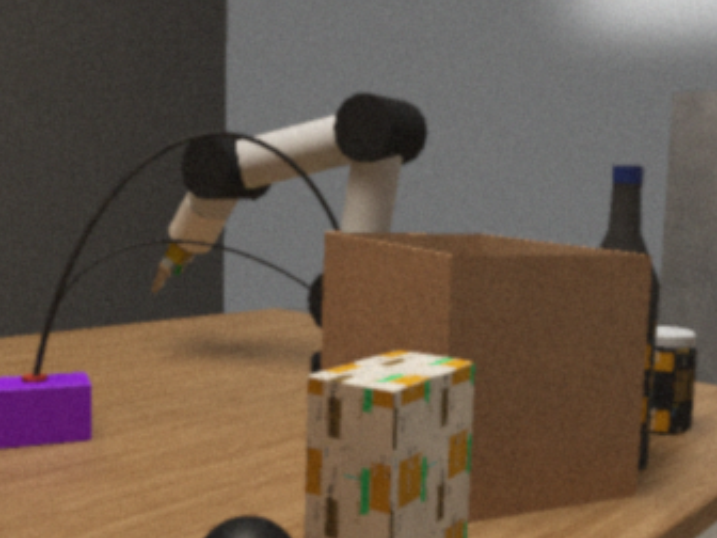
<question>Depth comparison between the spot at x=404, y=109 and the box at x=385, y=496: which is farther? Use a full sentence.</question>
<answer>Of the spot at x=404, y=109 and the box at x=385, y=496, the one farther from the camera is the spot at x=404, y=109.</answer>
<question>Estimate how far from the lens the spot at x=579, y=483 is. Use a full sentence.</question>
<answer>The range from the camera to the spot at x=579, y=483 is 72.3 cm.</answer>
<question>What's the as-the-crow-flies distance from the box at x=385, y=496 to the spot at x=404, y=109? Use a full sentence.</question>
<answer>Measured in 3D, the distance from the box at x=385, y=496 to the spot at x=404, y=109 is 72.9 cm.</answer>
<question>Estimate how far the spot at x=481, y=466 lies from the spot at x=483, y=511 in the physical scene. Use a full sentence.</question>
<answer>A string stretched from the spot at x=483, y=511 to the spot at x=481, y=466 would measure 3.9 cm.</answer>
